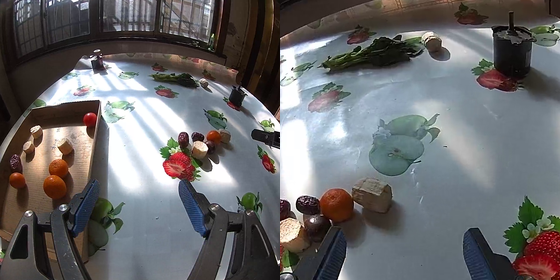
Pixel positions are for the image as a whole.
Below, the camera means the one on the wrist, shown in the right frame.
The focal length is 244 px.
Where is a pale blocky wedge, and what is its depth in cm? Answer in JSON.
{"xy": [376, 194], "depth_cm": 20.8}
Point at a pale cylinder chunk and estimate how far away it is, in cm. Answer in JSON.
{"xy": [291, 234], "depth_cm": 20.3}
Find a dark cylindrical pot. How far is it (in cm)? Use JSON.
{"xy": [513, 52], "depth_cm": 28.3}
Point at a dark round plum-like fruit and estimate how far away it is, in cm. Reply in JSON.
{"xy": [317, 224], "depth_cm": 20.7}
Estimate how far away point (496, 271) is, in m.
0.078
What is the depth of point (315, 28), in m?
0.567
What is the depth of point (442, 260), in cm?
18.3
